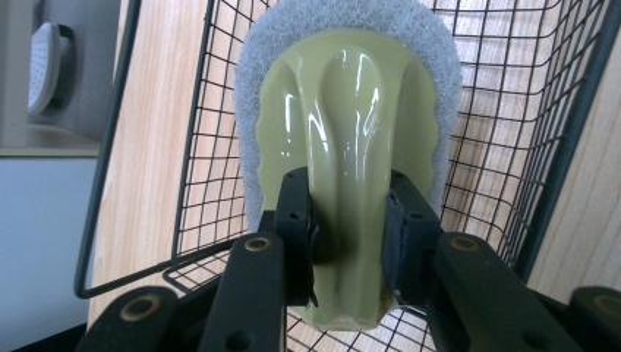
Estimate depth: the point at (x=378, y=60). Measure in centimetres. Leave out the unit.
8.4
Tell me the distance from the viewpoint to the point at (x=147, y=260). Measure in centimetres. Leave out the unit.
30.6
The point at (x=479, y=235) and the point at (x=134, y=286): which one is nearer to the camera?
point at (x=479, y=235)
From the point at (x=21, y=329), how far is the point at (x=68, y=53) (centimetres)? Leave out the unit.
116.9
